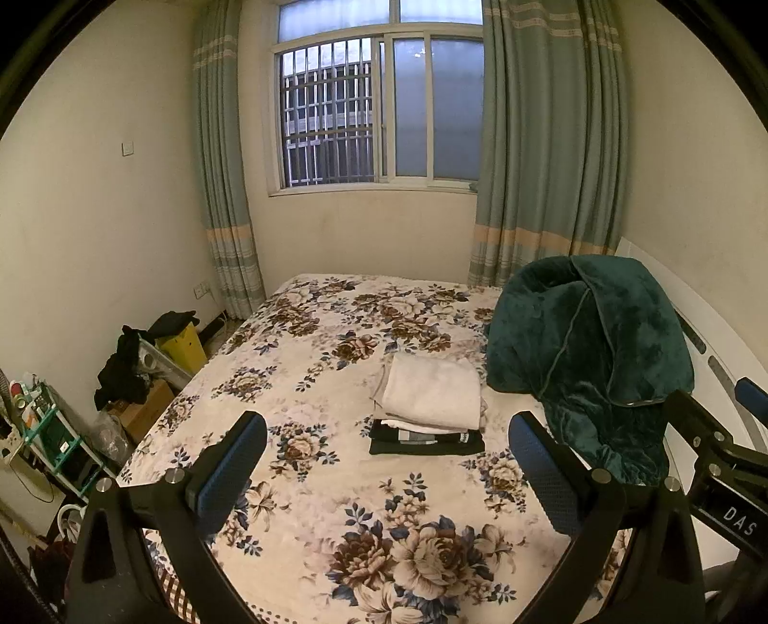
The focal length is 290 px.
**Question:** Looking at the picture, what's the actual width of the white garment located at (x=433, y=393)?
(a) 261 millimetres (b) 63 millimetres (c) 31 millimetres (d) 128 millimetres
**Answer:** (a)

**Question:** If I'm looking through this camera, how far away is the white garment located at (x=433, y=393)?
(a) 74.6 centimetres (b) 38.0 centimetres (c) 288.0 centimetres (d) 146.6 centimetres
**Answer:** (a)

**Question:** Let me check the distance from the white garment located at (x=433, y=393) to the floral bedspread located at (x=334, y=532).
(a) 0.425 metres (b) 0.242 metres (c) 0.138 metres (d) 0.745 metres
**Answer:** (a)

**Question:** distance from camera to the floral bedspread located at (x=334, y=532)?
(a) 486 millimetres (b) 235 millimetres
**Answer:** (a)

